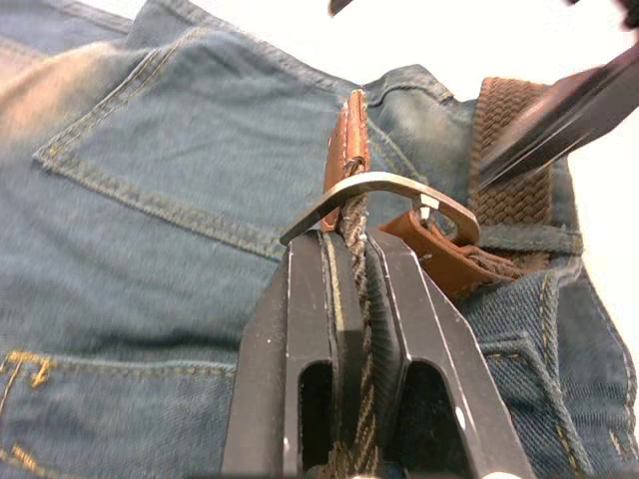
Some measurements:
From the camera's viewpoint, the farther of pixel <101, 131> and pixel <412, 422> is pixel <101, 131>.
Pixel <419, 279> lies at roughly 69 millimetres from the camera.
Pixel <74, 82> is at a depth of 241 millimetres.
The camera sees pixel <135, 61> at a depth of 259 millimetres.
